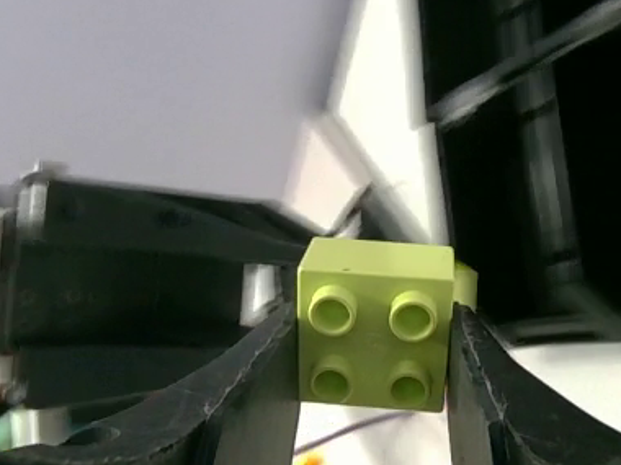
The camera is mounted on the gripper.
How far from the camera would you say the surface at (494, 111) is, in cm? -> 43.5 cm.
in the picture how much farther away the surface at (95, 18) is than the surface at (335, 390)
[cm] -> 56.6 cm.
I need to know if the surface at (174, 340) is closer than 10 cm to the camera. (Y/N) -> N.
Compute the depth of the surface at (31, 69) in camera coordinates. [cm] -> 73.0 cm.
